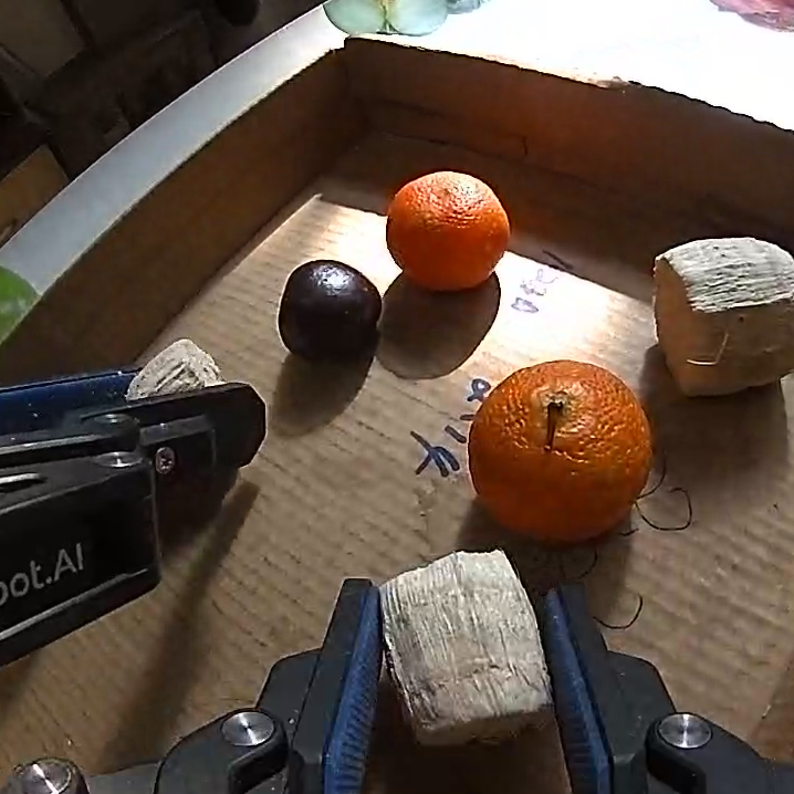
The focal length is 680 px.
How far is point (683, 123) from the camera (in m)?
0.157
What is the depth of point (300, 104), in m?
0.204
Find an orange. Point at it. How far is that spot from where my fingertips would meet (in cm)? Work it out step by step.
Where the fingertips would meet: at (460, 609), depth ≈ 12.9 cm
Orange: at (561, 435), depth ≈ 11.7 cm
Ahead = object depth − fingertip depth = 11.7 − 12.9 = -1.2 cm
Right of the fingertips ≈ 1.7 cm
Down from the fingertips ≈ -3.4 cm
Straight-line distance = √(ahead² + right² + down²) = √((-1.2)² + 1.7² + (-3.4)²) = 4.0 cm
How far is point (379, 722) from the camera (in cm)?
12.2
